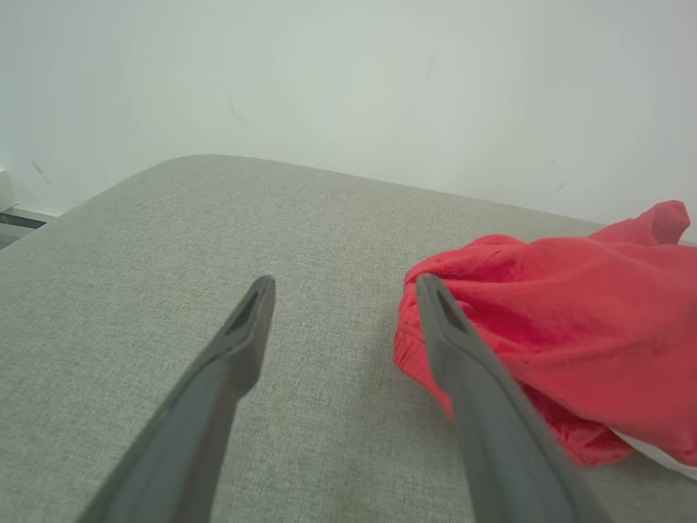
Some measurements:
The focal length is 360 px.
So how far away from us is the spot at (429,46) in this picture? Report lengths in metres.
~0.540 metres
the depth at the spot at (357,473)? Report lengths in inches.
~6.5 inches
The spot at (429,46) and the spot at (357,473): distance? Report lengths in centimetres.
~58.8 centimetres
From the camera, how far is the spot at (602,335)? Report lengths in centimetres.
~15.7 centimetres
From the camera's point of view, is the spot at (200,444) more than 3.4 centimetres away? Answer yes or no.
yes
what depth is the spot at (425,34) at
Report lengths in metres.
~0.534 metres
